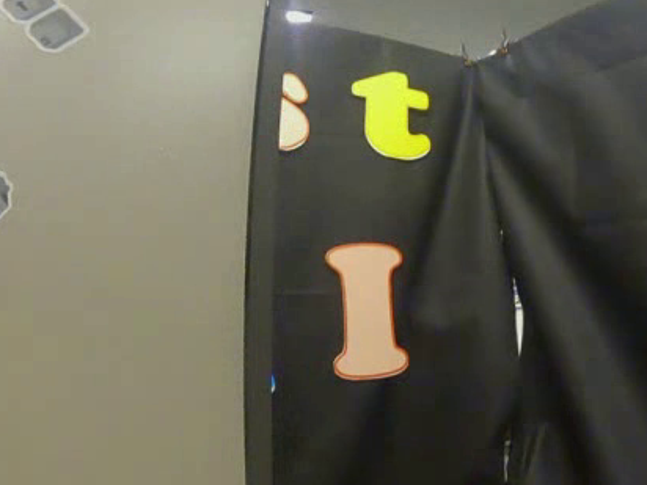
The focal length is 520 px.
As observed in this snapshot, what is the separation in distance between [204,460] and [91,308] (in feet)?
0.39

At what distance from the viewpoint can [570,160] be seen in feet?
2.98

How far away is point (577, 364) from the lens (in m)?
0.82

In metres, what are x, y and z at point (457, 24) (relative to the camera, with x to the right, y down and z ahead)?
(0.363, -0.706, 1.248)

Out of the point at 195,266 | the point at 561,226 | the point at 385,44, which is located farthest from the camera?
the point at 385,44

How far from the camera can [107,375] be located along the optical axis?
0.24m

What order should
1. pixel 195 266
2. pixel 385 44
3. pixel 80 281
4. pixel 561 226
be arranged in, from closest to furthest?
pixel 80 281 < pixel 195 266 < pixel 561 226 < pixel 385 44

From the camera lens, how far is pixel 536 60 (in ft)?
3.39

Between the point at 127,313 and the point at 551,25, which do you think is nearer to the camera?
the point at 127,313

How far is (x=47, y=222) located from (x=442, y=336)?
2.930 feet

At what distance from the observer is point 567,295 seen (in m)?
0.89

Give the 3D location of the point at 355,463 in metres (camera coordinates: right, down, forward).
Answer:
(0.063, 0.497, 0.905)

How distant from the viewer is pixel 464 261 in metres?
1.05

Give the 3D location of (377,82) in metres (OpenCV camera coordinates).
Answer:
(0.128, -0.446, 1.161)

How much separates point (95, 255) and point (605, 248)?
84.0 cm

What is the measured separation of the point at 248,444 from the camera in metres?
0.28

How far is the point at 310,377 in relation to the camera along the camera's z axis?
928 mm

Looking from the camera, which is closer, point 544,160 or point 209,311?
point 209,311

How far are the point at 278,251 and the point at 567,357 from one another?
0.61 meters

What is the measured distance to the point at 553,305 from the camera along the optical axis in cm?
91.4

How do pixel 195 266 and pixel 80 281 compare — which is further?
pixel 195 266

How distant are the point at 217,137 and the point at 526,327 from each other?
2.929ft

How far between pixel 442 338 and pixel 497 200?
0.39 m
